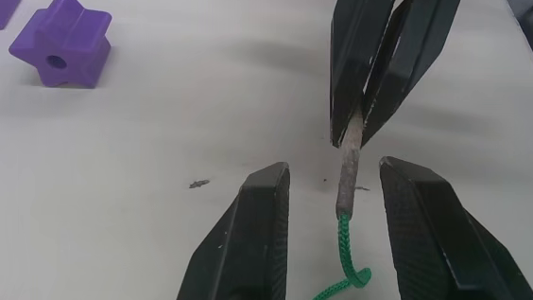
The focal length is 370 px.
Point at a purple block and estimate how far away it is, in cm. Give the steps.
Position in the image: (62, 40)
Endpoints: (42, 84), (83, 7)
Span in pixels = sqrt((83 - 42)^2 + (84 - 7)^2) = 87 px
Real span: about 3.8 cm
Distance = focal length * real span / span in pixels = 370 * 3.8 / 87 = 16.2 cm
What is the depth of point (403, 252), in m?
0.079
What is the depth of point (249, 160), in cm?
14.4
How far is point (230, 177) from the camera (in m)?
0.139
